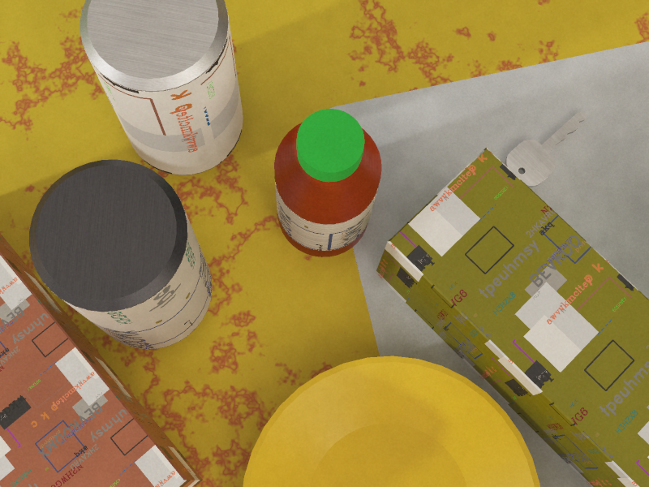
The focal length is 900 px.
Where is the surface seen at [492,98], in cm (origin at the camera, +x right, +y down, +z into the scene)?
(9.8, -8.5, 52.6)

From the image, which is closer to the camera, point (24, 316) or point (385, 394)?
point (24, 316)

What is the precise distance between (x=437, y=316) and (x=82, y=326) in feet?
0.624

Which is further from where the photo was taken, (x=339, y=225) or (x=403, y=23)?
(x=403, y=23)

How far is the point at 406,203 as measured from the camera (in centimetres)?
50.9

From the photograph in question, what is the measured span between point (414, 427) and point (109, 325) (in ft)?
0.559

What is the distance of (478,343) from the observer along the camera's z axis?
1.438 ft

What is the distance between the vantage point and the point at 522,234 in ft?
1.422

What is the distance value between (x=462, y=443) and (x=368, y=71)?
0.218 m

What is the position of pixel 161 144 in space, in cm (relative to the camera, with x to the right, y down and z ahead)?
(-8.3, -5.0, 45.9)

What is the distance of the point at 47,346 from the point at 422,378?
0.187 meters

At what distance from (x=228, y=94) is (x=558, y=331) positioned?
0.196 m

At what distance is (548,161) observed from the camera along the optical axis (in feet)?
1.685

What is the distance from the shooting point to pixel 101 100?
519 millimetres

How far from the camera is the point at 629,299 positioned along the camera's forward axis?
42.7 cm

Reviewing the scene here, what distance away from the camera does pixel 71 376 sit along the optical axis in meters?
0.407

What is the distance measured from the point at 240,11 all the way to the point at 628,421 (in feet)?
1.032

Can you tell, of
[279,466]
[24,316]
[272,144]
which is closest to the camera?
[24,316]

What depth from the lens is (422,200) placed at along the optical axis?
0.509 m

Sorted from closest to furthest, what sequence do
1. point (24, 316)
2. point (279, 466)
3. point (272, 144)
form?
point (24, 316) < point (279, 466) < point (272, 144)

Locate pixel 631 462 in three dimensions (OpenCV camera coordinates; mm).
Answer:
(139, 99, 408)

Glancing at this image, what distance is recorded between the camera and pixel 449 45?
534 millimetres
